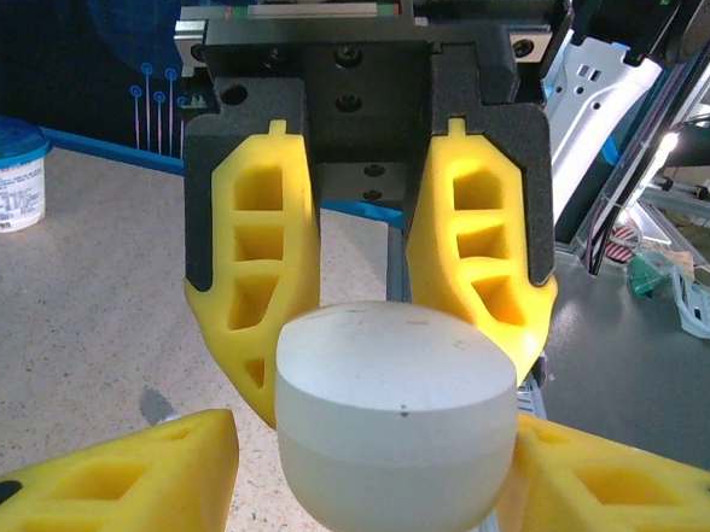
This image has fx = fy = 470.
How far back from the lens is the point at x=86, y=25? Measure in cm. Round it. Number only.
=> 67
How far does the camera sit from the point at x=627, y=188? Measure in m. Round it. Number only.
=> 0.73
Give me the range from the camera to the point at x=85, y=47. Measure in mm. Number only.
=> 692
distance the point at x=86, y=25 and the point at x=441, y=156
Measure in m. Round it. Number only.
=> 0.78
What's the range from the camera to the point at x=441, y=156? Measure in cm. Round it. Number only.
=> 10
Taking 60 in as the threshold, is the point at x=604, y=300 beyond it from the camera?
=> Nope
